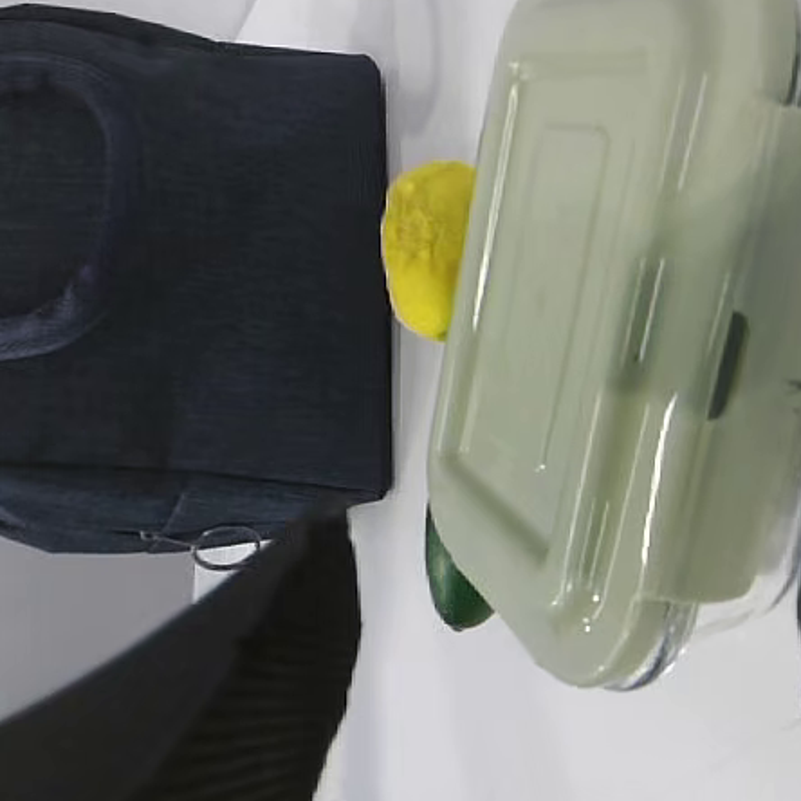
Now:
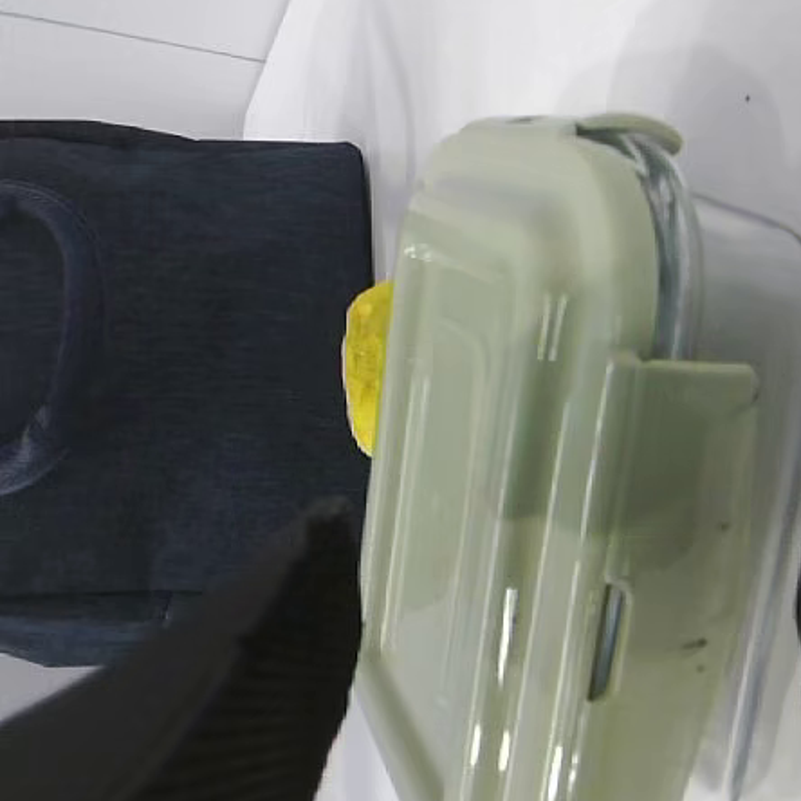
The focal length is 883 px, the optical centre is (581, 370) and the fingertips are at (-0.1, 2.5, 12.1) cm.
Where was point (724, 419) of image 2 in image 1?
out of view
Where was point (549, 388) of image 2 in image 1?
[684, 155]
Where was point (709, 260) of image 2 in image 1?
out of view
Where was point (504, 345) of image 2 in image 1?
[633, 124]
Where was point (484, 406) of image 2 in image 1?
[603, 190]
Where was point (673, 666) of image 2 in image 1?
[778, 399]
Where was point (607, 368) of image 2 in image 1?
[751, 110]
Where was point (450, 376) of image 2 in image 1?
[556, 177]
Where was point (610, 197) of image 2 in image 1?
out of view
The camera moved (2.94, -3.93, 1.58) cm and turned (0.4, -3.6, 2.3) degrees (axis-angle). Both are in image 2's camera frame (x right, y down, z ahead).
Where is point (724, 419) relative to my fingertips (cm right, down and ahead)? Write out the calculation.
In image 1: out of view, so can't triangulate
Estimated depth ≈ 12.7 cm
Right of the camera = (x - centre x) · depth / focal length = (724 - 581) · 12.7 / 883 = 2.1 cm
Down from the camera = (y - centre y) · depth / focal length = (419 - 370) · 12.7 / 883 = 0.7 cm
From the fingertips = (right, down, depth) - fingertips = (2.1, 0.7, 12.7) - (-0.1, 2.5, 12.1) = (2.2, -1.8, 0.6) cm
Would the fingertips close on that exact spot? maybe
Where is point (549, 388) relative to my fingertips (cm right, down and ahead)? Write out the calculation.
In image 1: (684, 155)
Lens distortion: small
With the camera's turn undone = (684, 155) rotated by (-0.4, 3.6, -2.3) degrees = (732, 154)
Parallax in y = 154 - 388 = -234 px
Pixels from centre = 154 - 370 = -216 px
Depth = (focal length · move down - pixels from centre · move ahead) / parallax = (883 · (-3.93) - (-216) · 1.58) / (-234) = (-3470.19 - (-341.28)) / (-234) = -3128.91 / (-234) = 13.4 cm
Right of the camera = (x - centre x) · depth / focal length = (549 - 581) · 13.4 / 883 = -0.5 cm
Down from the camera = (y - centre y) · depth / focal length = (388 - 370) · 13.4 / 883 = 0.3 cm
From the fingertips = (right, down, depth) - fingertips = (-0.5, 0.3, 13.4) - (-0.1, 2.5, 12.1) = (-0.4, -2.2, 1.3) cm
Would the fingertips close on that exact spot? no
